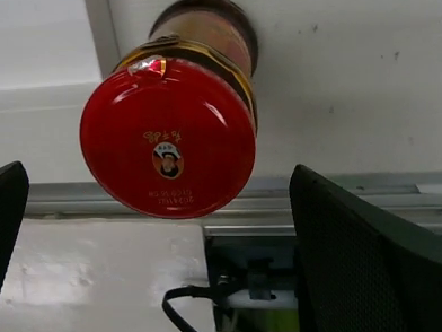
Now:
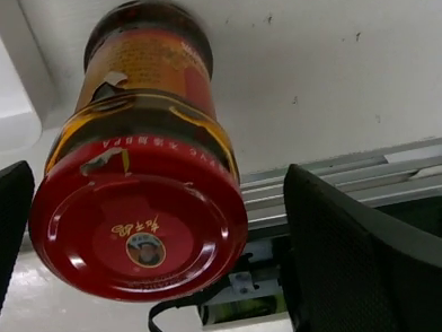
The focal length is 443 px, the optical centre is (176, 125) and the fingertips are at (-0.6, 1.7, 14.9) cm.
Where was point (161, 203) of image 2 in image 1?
[186, 116]
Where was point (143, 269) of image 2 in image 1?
[163, 179]
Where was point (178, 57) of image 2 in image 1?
[225, 33]
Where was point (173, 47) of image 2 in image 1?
[222, 26]
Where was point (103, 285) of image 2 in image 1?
[128, 191]
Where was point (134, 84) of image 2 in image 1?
[183, 38]
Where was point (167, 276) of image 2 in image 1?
[182, 191]
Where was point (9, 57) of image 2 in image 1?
[90, 27]
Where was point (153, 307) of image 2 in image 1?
[170, 290]
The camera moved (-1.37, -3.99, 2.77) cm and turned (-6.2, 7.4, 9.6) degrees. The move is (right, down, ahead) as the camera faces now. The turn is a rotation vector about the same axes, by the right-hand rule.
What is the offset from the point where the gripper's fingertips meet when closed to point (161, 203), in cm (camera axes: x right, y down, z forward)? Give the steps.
Match in image 1: (186, 116)
Lens distortion: small
Without the rotation = (186, 116) rotated by (6.2, -7.4, -9.6) degrees = (123, 71)
Disparity in y = 71 - 203 = -132 px
Pixels from centre = 71 - 125 = -54 px
Depth = (focal length * move down - pixels from centre * move ahead) / disparity = (443 * (-3.99) - (-54) * 2.77) / (-132) = (-1767.57 - (-149.58)) / (-132) = -1617.99 / (-132) = 12.3 cm
Right of the camera = (x - centre x) * depth / focal length = (161 - 176) * 12.3 / 443 = -0.4 cm
Down from the camera = (y - centre y) * depth / focal length = (203 - 125) * 12.3 / 443 = 2.2 cm
Offset = (right, down, depth) - fingertips = (-0.4, 2.2, 12.3) - (-0.6, 1.7, 14.9) = (0.2, 0.5, -2.6) cm
Between the fingers? maybe
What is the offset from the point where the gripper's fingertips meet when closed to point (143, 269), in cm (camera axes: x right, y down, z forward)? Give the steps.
Match in image 1: (163, 179)
Lens distortion: small
Without the rotation = (163, 179) rotated by (6.2, -7.4, -9.6) degrees = (111, 138)
Disparity in y = 138 - 269 = -131 px
Pixels from centre = 138 - 125 = 13 px
Depth = (focal length * move down - pixels from centre * move ahead) / disparity = (443 * (-3.99) - 13 * 2.77) / (-131) = (-1767.57 - 36.01) / (-131) = -1803.58 / (-131) = 13.8 cm
Right of the camera = (x - centre x) * depth / focal length = (143 - 176) * 13.8 / 443 = -1.0 cm
Down from the camera = (y - centre y) * depth / focal length = (269 - 125) * 13.8 / 443 = 4.5 cm
Offset = (right, down, depth) - fingertips = (-1.0, 4.5, 13.8) - (-0.6, 1.7, 14.9) = (-0.4, 2.8, -1.1) cm
Between the fingers? maybe
